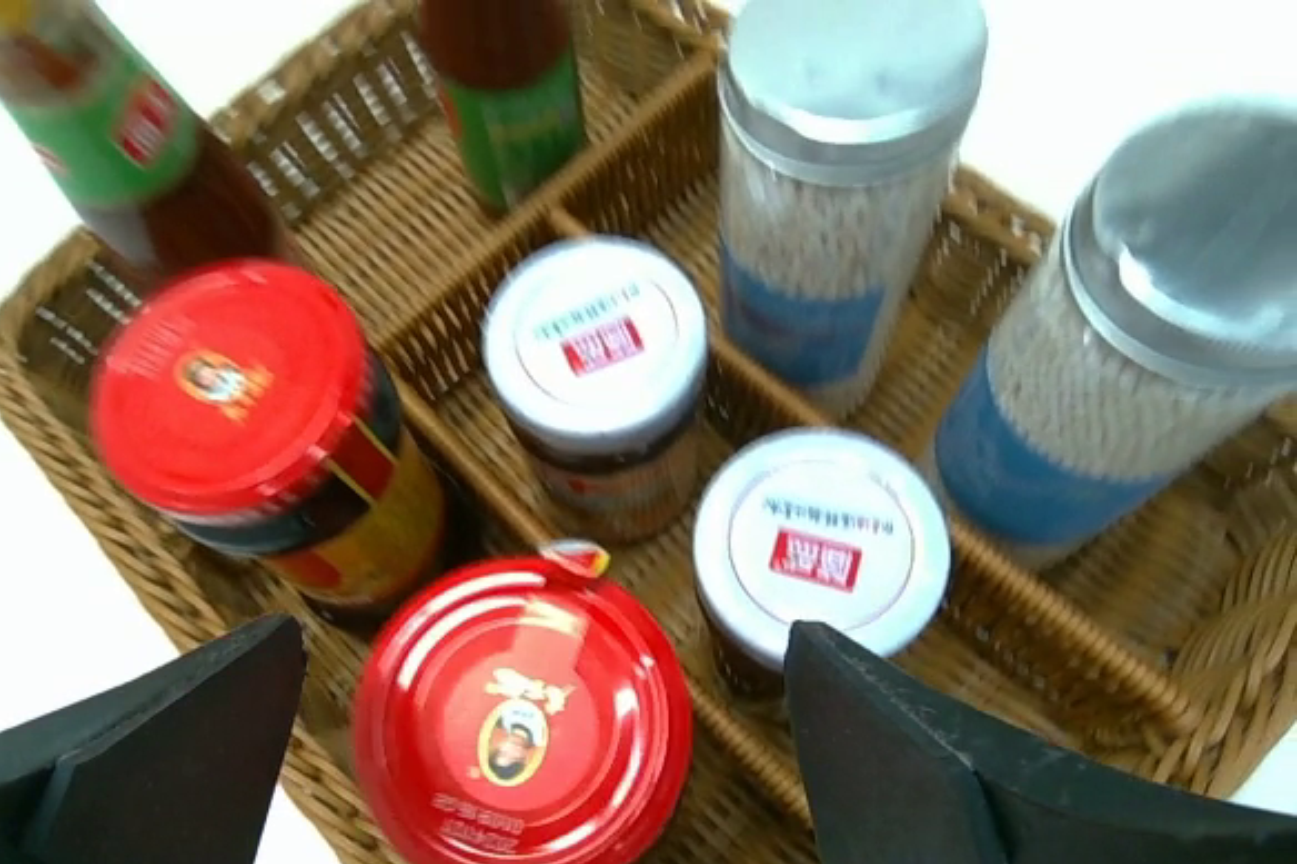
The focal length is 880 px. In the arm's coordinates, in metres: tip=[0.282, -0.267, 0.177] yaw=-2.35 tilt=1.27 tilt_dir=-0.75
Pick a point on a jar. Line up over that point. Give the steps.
Jar: pixel (845, 94)
Going straight down, the gripper lands at: (552, 668)
Error right in the picture ≈ 0.065 m
Error up in the picture ≈ 0.121 m
Picture right, in the arm's axes = (cos(yaw), sin(yaw)) = (cos(-2.35), sin(-2.35)) = (-0.703, -0.711)
Picture up, in the arm's axes = (-sin(yaw), cos(yaw)) = (0.711, -0.703)
Move = error right * picture right + error up * picture up = 0.065 * (-0.703, -0.711) + 0.121 * (0.711, -0.703) = (0.040, -0.131) m
Target = tip + move = (0.282, -0.267) + (0.040, -0.131) = (0.322, -0.398) m
Distance to move = sqrt(0.040^2 + (-0.131)^2) = 0.137 m
Already lined up (within 0.02 m)? 0.137 >= 0.02, so no
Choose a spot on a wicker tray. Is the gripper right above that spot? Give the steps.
Wicker tray: pixel (1195, 705)
Going straight down, the gripper lands at: (552, 668)
Error right in the picture ≈ 0.163 m
Error up in the picture ≈ 0.006 m (measured parallel to the ground, though from here the point appears below the landing spot)
Picture right, in the arm's axes = (cos(yaw), sin(yaw)) = (cos(-2.35), sin(-2.35)) = (-0.703, -0.711)
Picture up, in the arm's axes = (-sin(yaw), cos(yaw)) = (0.711, -0.703)
Move = error right * picture right + error up * picture up = 0.163 * (-0.703, -0.711) + 0.006 * (0.711, -0.703) = (-0.110, -0.120) m
Target = tip + move = (0.282, -0.267) + (-0.110, -0.120) = (0.172, -0.387) m
Distance to move = sqrt((-0.110)^2 + (-0.120)^2) = 0.163 m
Lined up (within 0.02 m)? 0.163 >= 0.02, so no
